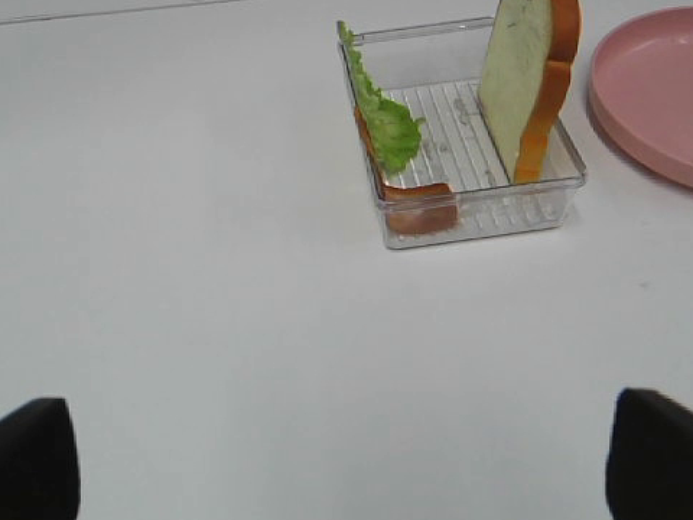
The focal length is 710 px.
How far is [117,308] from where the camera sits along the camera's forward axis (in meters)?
0.45

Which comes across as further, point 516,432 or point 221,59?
point 221,59

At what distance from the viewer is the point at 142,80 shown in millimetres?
607

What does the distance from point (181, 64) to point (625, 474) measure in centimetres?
57.7

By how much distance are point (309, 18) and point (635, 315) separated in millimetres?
402

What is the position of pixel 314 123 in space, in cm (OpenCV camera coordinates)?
(-2.6, -10.8, 56.3)

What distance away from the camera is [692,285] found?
44.8cm

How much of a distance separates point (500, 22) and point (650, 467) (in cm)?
45.4

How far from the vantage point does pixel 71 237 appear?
493 mm

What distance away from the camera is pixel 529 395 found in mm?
402

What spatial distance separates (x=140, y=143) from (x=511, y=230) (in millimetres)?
290

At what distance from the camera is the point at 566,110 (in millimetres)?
563

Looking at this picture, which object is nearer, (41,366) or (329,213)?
(41,366)

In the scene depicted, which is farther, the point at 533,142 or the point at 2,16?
the point at 2,16

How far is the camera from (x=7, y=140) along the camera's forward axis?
56.2 centimetres

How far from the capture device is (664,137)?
52.9 centimetres

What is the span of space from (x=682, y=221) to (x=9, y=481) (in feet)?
1.55

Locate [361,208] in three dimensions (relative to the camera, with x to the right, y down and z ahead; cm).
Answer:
(1.1, -3.6, 50.1)

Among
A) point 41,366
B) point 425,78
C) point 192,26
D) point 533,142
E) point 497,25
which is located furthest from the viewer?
point 192,26

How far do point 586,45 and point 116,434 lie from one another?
1.606ft

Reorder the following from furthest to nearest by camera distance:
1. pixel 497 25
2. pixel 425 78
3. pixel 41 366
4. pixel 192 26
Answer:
1. pixel 192 26
2. pixel 425 78
3. pixel 497 25
4. pixel 41 366

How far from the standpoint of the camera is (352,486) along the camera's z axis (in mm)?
371

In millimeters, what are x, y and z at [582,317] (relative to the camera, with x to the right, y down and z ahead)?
(143, 35, 435)
